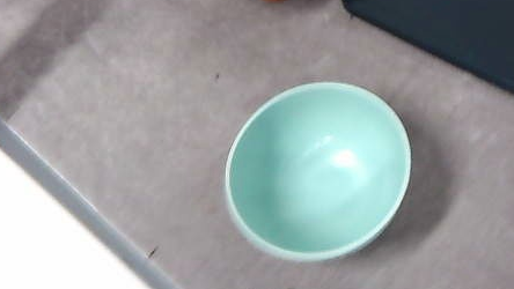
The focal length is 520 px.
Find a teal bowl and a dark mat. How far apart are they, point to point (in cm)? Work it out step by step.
Teal bowl: at (318, 171), depth ≈ 38.8 cm
Dark mat: at (508, 13), depth ≈ 38.6 cm
Gap in the image plane ≈ 18.1 cm
Depth gap = 38.8 − 38.6 = 0.2 cm
Total distance = √(gap in the image plane² + depth gap²) = √(18.1² + 0.2²) = 18.1 cm
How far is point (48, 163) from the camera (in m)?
0.468
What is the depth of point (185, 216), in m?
0.408
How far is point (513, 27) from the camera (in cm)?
38.1
